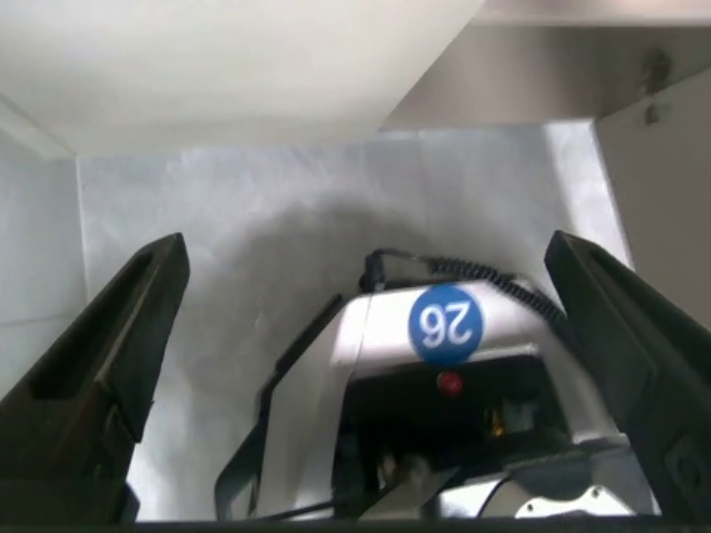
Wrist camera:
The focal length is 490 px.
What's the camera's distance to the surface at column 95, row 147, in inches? 25.0in
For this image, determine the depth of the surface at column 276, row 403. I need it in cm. 56.8cm
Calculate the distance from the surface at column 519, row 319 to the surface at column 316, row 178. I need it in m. 0.399m
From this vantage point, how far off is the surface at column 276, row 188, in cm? 79.4cm
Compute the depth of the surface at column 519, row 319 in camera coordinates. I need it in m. 0.614m
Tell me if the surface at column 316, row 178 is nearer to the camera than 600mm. no
